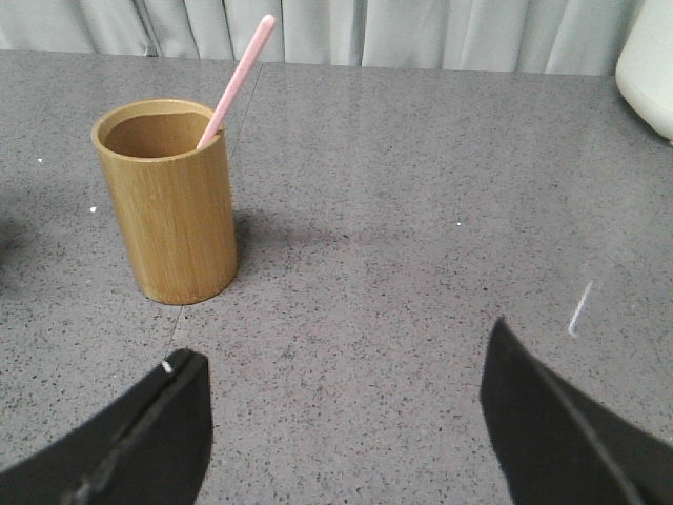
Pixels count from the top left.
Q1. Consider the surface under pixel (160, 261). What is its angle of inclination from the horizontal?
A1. 90 deg

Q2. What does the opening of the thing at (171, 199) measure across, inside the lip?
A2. 7.7 cm

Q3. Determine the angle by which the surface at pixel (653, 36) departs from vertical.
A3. 1 deg

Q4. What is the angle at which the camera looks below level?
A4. 43 deg

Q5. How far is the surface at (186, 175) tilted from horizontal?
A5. 90 deg

